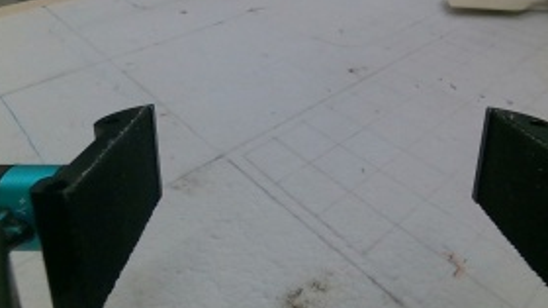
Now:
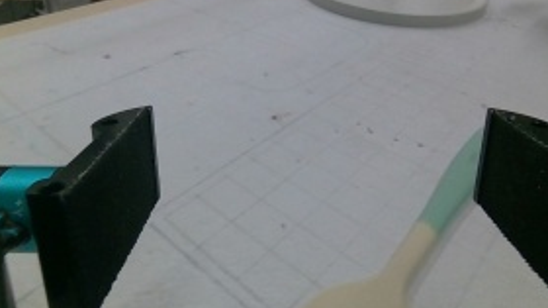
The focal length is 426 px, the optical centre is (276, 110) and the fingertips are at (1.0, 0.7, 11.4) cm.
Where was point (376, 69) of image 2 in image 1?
[459, 29]
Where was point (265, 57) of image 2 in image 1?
[340, 16]
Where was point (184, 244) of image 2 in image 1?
[263, 180]
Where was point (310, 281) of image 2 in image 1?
[392, 223]
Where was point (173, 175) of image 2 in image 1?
[250, 118]
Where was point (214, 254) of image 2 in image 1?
[292, 191]
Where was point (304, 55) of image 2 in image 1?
[380, 15]
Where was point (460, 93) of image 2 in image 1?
out of view
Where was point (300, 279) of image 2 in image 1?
[381, 220]
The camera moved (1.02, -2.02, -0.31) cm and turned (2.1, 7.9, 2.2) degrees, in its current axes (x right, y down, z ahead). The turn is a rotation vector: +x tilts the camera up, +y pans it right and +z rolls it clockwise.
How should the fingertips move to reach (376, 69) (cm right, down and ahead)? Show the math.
Match in image 1: (459, 29)
Lens distortion: small
Without the rotation = (459, 29) rotated by (-2.1, -7.9, -2.2) degrees = (389, 43)
Parallax in y = 43 - 69 = -26 px
Pixels from centre = 43 - 110 = -67 px
Depth = (focal length × move down - pixels from centre × move ahead) / parallax = (426 × (-2.02) - (-67) × (-0.31)) / (-26) = (-860.52 - 20.77) / (-26) = -881.29 / (-26) = 33.9 cm
Right of the camera = (x - centre x) × depth / focal length = (376 - 276) × 33.9 / 426 = 8.0 cm
Down from the camera = (y - centre y) × depth / focal length = (69 - 110) × 33.9 / 426 = -3.3 cm
From the fingertips = (right, down, depth) - fingertips = (8.0, -3.3, 33.9) - (1.0, 0.7, 11.4) = (7.0, -4.0, 22.5) cm
Would closing now pinch that exact spot? no
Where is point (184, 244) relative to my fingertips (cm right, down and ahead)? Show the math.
Match in image 1: (263, 180)
Lens distortion: small
Without the rotation = (263, 180) rotated by (-2.1, -7.9, -2.2) degrees = (206, 199)
Parallax in y = 199 - 244 = -45 px
Pixels from centre = 199 - 110 = 89 px
Depth = (focal length × move down - pixels from centre × move ahead) / parallax = (426 × (-2.02) - 89 × (-0.31)) / (-45) = (-860.52 - (-27.59)) / (-45) = -832.93 / (-45) = 18.5 cm
Right of the camera = (x - centre x) × depth / focal length = (184 - 276) × 18.5 / 426 = -4.0 cm
Down from the camera = (y - centre y) × depth / focal length = (244 - 110) × 18.5 / 426 = 5.8 cm
From the fingertips = (right, down, depth) - fingertips = (-4.0, 5.8, 18.5) - (1.0, 0.7, 11.4) = (-5.0, 5.1, 7.1) cm
Would closing now pinch that exact spot? no
